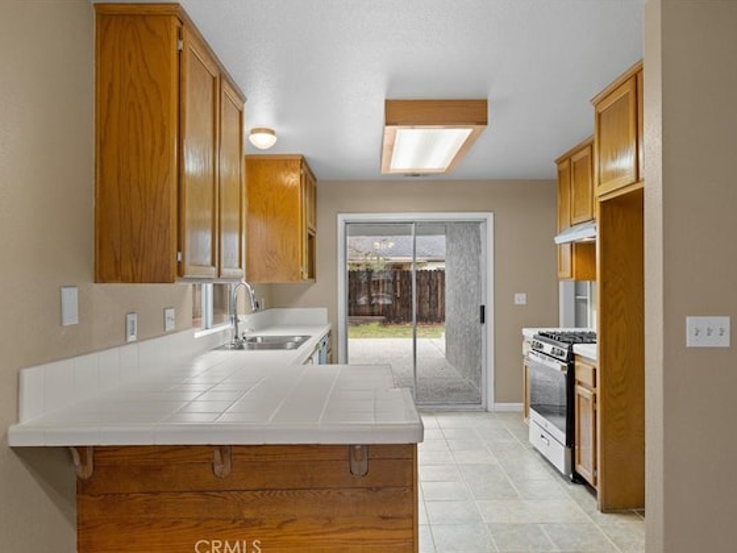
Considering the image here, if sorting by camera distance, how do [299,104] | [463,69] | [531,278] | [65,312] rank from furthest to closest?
[531,278] → [299,104] → [463,69] → [65,312]

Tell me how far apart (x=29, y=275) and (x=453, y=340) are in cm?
460

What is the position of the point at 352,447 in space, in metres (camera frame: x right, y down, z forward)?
(-0.05, 0.53, 1.77)

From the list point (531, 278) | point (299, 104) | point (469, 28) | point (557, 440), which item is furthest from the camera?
point (531, 278)

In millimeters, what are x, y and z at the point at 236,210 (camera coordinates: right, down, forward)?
(-643, -323, 2780)

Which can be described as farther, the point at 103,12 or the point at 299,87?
the point at 299,87

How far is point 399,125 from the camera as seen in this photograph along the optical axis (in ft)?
10.2

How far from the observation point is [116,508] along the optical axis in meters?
1.79

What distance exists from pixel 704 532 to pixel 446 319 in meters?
3.79

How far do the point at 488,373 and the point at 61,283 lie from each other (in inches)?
178

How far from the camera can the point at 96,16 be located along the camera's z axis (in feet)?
6.57

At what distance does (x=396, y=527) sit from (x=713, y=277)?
1.40 metres

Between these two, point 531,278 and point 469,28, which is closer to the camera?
point 469,28

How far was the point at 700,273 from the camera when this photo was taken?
2.04 meters

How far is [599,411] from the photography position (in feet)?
10.7

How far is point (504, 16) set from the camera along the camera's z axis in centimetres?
216

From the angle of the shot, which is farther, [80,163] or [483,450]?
[483,450]

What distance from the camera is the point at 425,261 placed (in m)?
5.75

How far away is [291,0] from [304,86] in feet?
2.79

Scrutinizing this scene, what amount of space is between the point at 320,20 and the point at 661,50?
1240 millimetres

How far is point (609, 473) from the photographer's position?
323cm

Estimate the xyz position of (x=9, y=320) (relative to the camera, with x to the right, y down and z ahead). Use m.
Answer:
(-0.95, 0.12, 1.51)

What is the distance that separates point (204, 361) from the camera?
9.31ft
